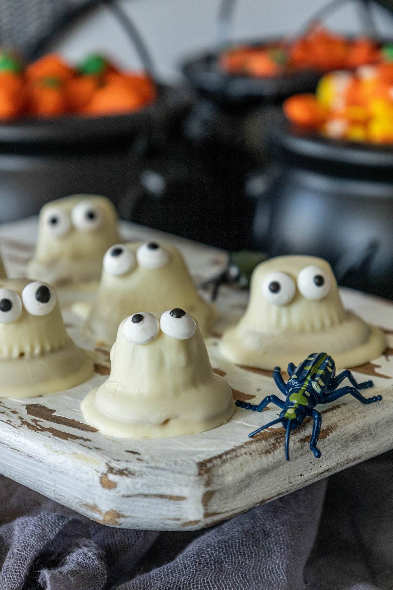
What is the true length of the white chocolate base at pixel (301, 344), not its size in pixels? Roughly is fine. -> roughly 48 mm
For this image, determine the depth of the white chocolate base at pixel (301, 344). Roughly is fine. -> roughly 320 mm
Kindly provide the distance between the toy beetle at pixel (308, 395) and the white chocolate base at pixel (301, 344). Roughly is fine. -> roughly 38 mm
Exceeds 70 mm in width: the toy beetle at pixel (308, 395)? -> no
